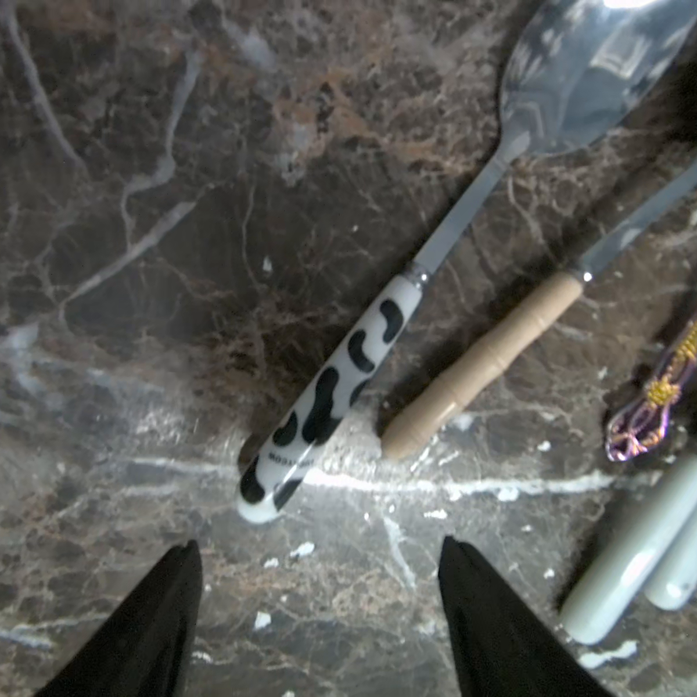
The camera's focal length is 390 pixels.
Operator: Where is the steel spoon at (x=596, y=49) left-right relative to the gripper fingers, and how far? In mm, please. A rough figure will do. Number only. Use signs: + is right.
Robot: +75
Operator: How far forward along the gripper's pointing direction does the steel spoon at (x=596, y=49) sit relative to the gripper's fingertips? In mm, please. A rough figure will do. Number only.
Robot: 63
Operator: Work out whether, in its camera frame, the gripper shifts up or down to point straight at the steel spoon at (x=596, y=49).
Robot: up
